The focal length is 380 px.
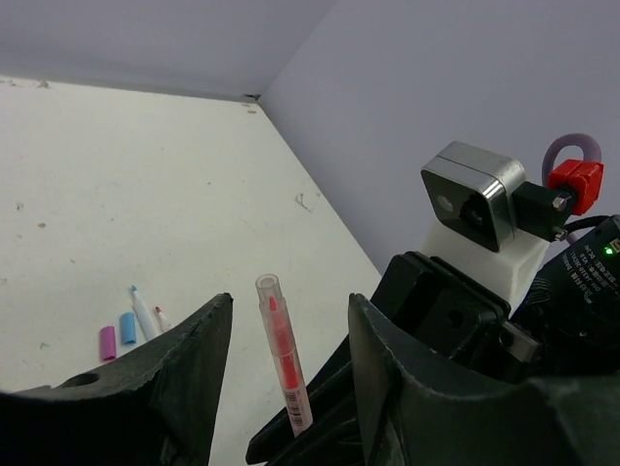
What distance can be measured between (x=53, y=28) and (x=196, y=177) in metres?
0.250

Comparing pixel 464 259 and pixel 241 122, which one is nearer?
pixel 464 259

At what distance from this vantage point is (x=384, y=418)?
0.254 ft

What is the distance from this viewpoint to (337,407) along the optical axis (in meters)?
0.169

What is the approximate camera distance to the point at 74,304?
1.186 feet

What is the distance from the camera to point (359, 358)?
110 mm

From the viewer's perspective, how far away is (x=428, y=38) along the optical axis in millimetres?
707

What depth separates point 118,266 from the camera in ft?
1.358

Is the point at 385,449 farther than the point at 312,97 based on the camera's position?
No

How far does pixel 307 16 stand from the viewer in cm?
76.6

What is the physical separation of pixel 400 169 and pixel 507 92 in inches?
9.14

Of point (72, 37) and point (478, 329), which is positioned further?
point (72, 37)

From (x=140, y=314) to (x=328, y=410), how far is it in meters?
0.287

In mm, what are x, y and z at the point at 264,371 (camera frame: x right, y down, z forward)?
(-55, 168, 462)

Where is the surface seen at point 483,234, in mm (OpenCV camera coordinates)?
(81, 1, 176)

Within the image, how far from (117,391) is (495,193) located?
14.8 cm

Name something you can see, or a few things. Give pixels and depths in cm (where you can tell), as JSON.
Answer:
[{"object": "clear pen cap", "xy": [267, 289]}, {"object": "blue cap", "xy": [128, 327], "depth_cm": 37.6}, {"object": "purple cap", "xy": [107, 343], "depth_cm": 35.5}, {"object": "uncapped pen", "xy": [144, 311], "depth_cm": 39.5}, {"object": "tabletop", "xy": [144, 174], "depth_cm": 51.5}]

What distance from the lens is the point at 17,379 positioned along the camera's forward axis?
11.88 inches
